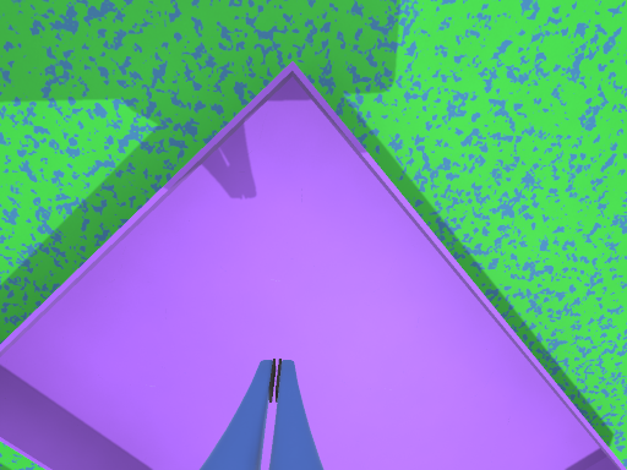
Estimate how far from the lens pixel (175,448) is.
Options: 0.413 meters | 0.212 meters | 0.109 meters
0.212 meters

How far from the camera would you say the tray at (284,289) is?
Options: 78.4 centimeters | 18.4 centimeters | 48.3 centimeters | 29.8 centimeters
18.4 centimeters

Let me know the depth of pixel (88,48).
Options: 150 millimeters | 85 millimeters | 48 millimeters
150 millimeters

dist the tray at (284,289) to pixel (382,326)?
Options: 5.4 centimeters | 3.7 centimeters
5.4 centimeters

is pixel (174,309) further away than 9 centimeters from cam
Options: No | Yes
Yes

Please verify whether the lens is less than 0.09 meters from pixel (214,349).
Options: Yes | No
No

